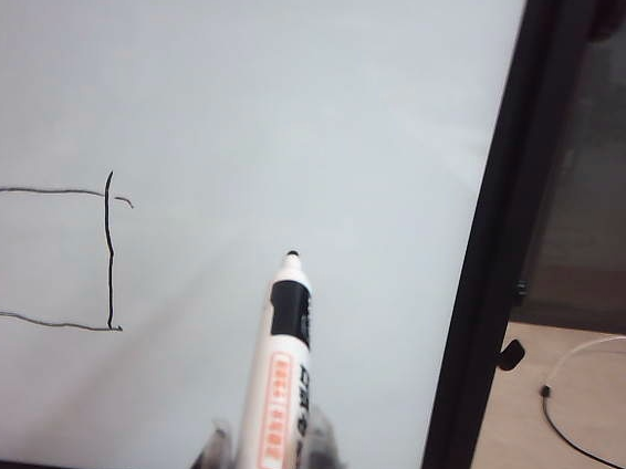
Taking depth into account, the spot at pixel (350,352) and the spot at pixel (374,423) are 3 in apart.
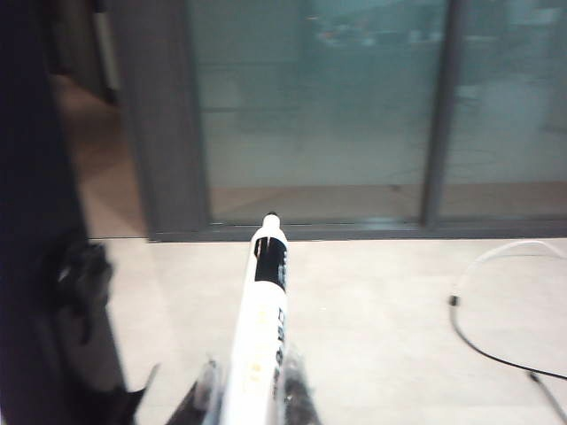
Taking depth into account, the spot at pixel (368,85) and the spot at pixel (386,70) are 3 in apart.
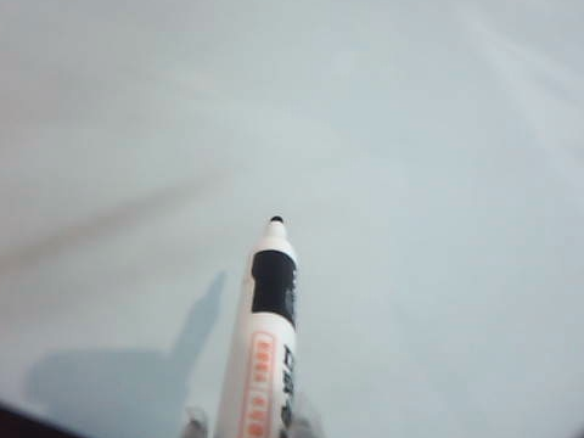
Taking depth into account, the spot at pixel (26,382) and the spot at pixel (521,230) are 13 in apart.
